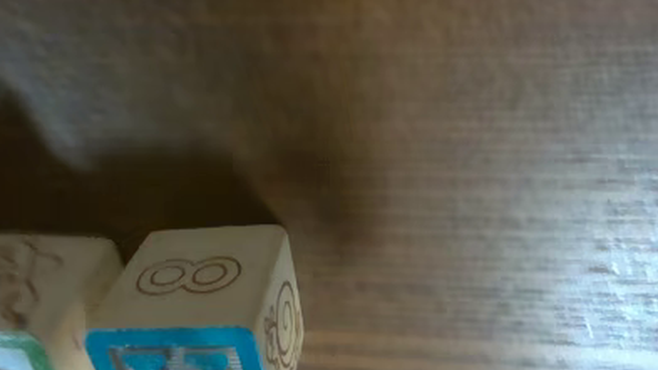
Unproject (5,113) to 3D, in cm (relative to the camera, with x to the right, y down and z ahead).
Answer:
(-6.2, -1.4, 10.6)

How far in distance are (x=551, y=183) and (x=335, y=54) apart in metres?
0.047

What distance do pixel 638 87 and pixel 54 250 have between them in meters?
0.114

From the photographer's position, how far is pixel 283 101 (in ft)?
0.325

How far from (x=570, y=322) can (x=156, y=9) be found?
0.103 meters

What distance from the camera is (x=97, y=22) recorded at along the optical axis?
0.096 metres

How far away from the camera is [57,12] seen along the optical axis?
0.096 m

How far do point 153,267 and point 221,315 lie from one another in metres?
0.022

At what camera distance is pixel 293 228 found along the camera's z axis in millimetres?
111

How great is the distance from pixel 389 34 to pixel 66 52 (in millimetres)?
57

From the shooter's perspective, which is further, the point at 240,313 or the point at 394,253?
the point at 394,253

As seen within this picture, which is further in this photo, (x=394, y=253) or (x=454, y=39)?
(x=394, y=253)

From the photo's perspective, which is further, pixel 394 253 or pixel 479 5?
pixel 394 253

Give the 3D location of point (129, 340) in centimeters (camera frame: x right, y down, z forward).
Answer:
(-3.3, 2.6, 8.8)

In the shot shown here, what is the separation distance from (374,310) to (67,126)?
7.3cm

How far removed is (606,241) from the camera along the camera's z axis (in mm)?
106

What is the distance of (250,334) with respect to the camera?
85 mm

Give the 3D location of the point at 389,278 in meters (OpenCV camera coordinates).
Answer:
(0.013, 0.020, 0.115)

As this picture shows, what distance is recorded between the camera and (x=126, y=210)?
0.371ft

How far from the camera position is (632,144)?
96 millimetres

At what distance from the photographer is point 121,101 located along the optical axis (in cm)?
10.2
